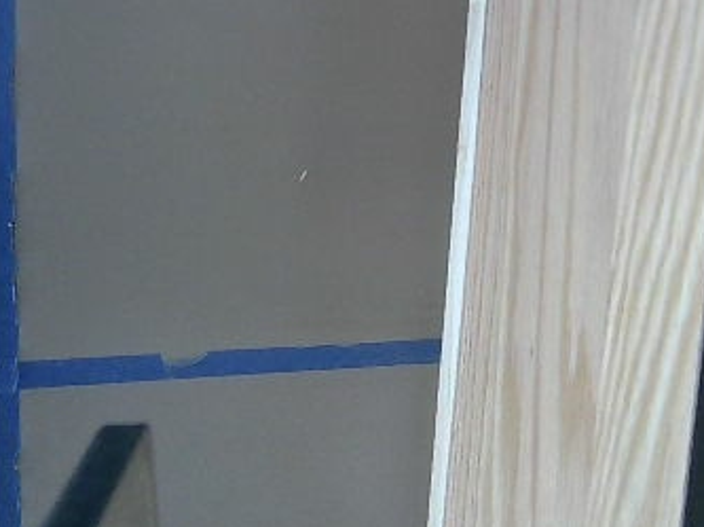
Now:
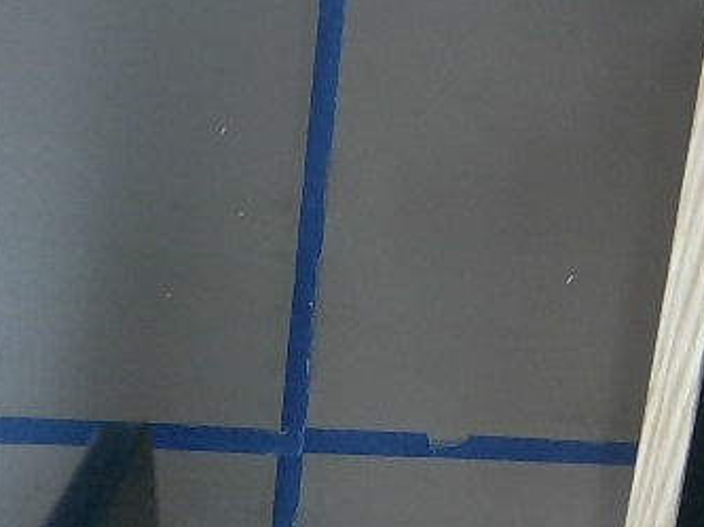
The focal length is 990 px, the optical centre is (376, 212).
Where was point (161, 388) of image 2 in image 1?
out of view
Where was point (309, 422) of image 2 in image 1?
[22, 355]
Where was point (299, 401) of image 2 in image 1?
[7, 333]
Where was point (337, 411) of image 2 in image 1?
[52, 340]
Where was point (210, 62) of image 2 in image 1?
out of view
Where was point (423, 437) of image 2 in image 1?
[156, 358]
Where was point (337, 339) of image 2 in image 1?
[45, 261]
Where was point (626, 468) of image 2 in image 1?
[383, 371]
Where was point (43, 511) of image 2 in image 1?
out of view
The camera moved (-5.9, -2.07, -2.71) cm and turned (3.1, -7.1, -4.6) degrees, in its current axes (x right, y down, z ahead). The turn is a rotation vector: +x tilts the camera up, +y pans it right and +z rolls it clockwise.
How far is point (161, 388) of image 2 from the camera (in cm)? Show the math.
Same point in image 1: out of view, so can't triangulate
Depth ~ 37.5 cm
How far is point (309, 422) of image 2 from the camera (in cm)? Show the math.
Same point in image 1: (22, 355)
Lens distortion: small
With the camera's turn undone = (22, 355) rotated by (-3.1, 7.1, 4.6) degrees = (141, 381)
Parallax in x = 141 - 309 = -168 px
Pixels from centre = 141 - 376 = -235 px
Depth = (focal length * move right - pixels from centre * move ahead) / parallax = (990 * (-5.9) - (-235) * (-2.71)) / (-168) = (-5841 - 636.85) / (-168) = -6477.85 / (-168) = 38.6 cm
